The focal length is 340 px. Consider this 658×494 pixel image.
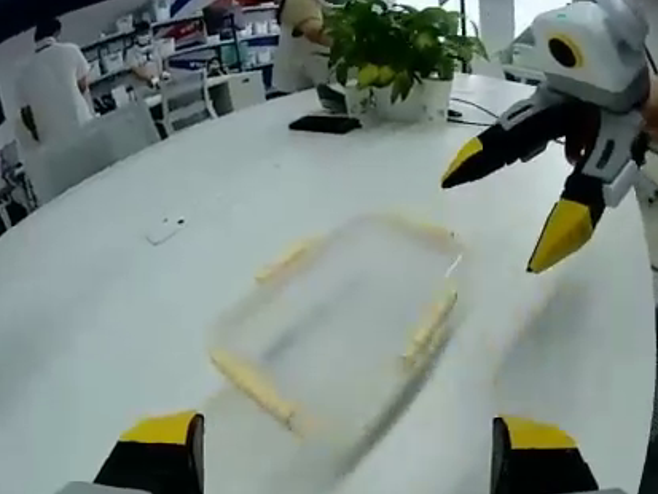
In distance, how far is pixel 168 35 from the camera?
433.9 centimetres

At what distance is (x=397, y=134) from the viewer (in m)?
0.674

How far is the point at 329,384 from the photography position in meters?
0.227

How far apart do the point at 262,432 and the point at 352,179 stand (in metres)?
0.388

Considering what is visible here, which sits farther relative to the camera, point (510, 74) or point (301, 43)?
point (510, 74)

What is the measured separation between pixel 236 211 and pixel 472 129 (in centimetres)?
55.8

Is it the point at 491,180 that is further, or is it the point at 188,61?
the point at 188,61

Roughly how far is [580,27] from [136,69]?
4996 millimetres

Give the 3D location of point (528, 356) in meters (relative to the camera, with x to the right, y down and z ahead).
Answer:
(0.156, 0.085, 0.222)

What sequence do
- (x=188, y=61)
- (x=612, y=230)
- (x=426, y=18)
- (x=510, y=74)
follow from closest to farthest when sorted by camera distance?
(x=612, y=230) → (x=426, y=18) → (x=510, y=74) → (x=188, y=61)

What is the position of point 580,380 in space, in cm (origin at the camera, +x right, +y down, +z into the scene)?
(19.4, 10.1, 19.2)

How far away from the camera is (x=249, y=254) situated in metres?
0.370

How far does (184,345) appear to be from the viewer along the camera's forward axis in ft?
0.884

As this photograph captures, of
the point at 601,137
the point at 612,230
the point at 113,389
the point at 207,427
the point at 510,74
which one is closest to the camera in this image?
the point at 601,137

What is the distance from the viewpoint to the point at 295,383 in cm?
23.1

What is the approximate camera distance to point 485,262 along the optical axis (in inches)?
12.53

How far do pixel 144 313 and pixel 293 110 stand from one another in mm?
822

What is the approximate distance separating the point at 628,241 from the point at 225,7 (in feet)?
16.365

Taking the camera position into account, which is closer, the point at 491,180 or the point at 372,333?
the point at 372,333

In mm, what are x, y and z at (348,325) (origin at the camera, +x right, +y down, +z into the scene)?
(15, 65, 273)

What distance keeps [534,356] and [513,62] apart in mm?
3269

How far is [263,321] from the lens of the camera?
28.5cm

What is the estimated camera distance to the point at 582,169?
0.154 metres
